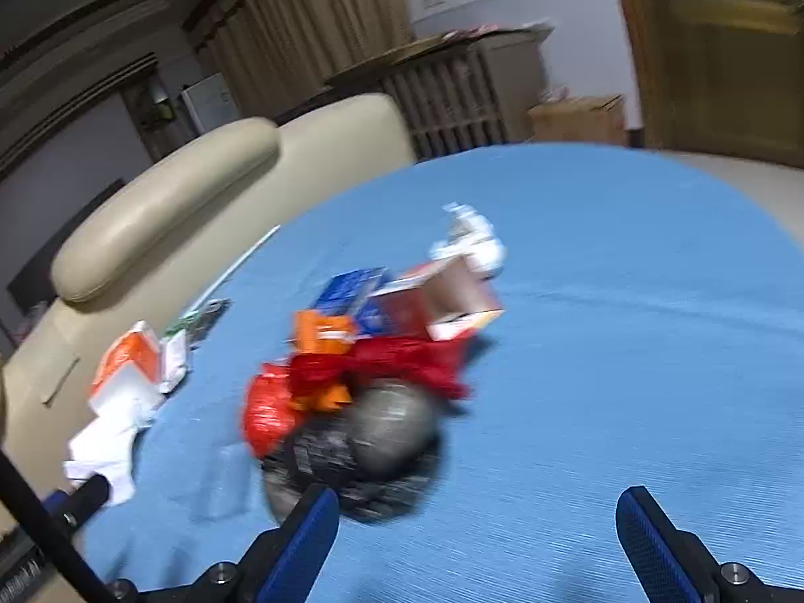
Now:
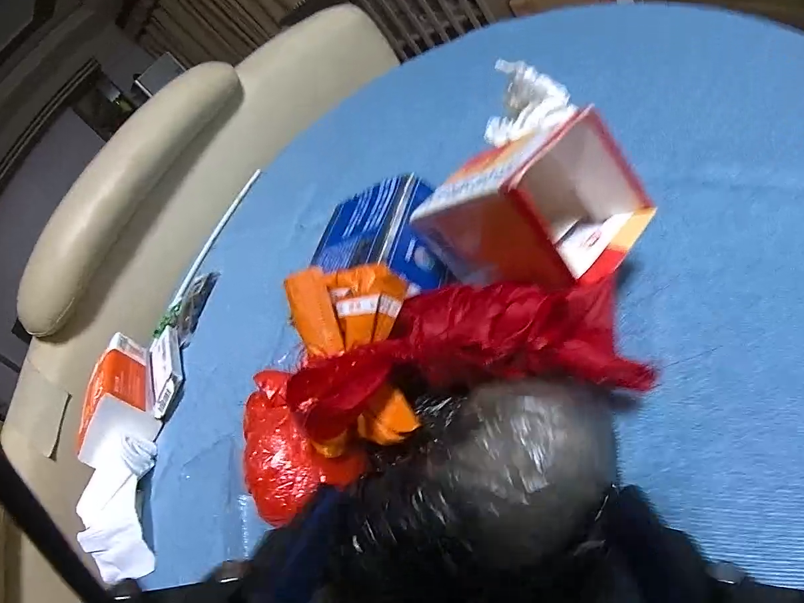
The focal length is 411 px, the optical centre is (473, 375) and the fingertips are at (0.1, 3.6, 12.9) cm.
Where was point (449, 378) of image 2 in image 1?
[369, 379]
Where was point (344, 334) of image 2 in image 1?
[323, 347]
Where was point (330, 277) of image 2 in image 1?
[318, 319]
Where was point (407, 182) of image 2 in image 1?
[380, 273]
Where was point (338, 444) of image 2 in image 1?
[304, 405]
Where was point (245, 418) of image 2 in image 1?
[250, 388]
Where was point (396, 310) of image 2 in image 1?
[353, 340]
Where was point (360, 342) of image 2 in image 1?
[331, 352]
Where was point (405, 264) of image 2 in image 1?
[364, 321]
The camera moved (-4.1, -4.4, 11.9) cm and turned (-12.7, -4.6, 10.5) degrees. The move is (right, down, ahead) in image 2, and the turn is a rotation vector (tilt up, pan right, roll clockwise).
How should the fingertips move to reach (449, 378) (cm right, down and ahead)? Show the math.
Match in image 1: (369, 379)
Lens distortion: small
Without the rotation = (369, 379) rotated by (12.7, 4.6, -10.5) degrees = (396, 304)
Parallax in y = 304 - 378 = -74 px
Pixels from centre = 304 - 375 = -71 px
Depth = (focal length * move down - pixels from centre * move ahead) / parallax = (411 * (-4.4) - (-71) * 11.9) / (-74) = (-1808.4 - (-844.9)) / (-74) = -963.5 / (-74) = 13.0 cm
Right of the camera = (x - centre x) * depth / focal length = (449 - 473) * 13.0 / 411 = -0.8 cm
Down from the camera = (y - centre y) * depth / focal length = (378 - 375) * 13.0 / 411 = 0.1 cm
From the fingertips = (right, down, depth) - fingertips = (-0.8, 0.1, 13.0) - (0.1, 3.6, 12.9) = (-0.9, -3.5, 0.1) cm
Would the fingertips close on that exact spot? no
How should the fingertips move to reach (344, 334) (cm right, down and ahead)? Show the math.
Match in image 1: (323, 347)
Lens distortion: small
Without the rotation = (323, 347) rotated by (12.7, 4.6, -10.5) degrees = (344, 281)
Parallax in y = 281 - 334 = -53 px
Pixels from centre = 281 - 375 = -94 px
Depth = (focal length * move down - pixels from centre * move ahead) / parallax = (411 * (-4.4) - (-94) * 11.9) / (-53) = (-1808.4 - (-1118.6)) / (-53) = -689.8 / (-53) = 13.0 cm
Right of the camera = (x - centre x) * depth / focal length = (344 - 473) * 13.0 / 411 = -4.1 cm
Down from the camera = (y - centre y) * depth / focal length = (334 - 375) * 13.0 / 411 = -1.3 cm
From the fingertips = (right, down, depth) - fingertips = (-4.1, -1.3, 13.0) - (0.1, 3.6, 12.9) = (-4.2, -4.9, 0.1) cm
Would the fingertips close on that exact spot? no
